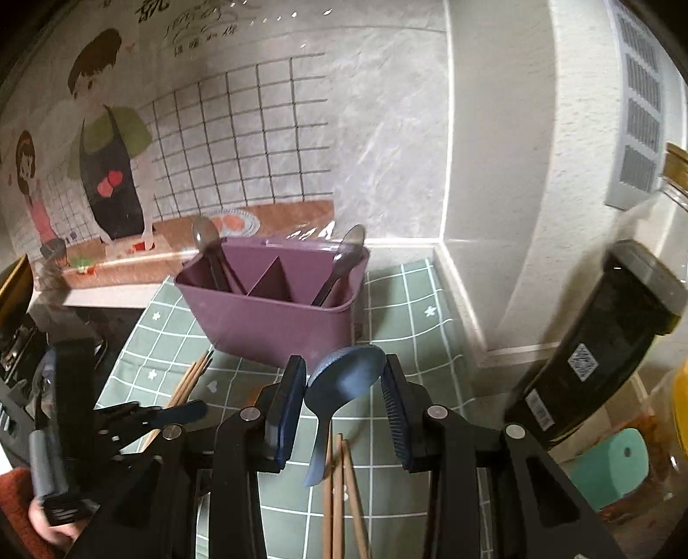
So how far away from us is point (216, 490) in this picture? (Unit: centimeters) 4.2 cm.
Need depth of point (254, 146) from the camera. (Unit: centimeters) Depth: 29.6 cm.
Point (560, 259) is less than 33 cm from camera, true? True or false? True
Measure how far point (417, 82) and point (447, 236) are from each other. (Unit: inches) Close to 8.0 in.
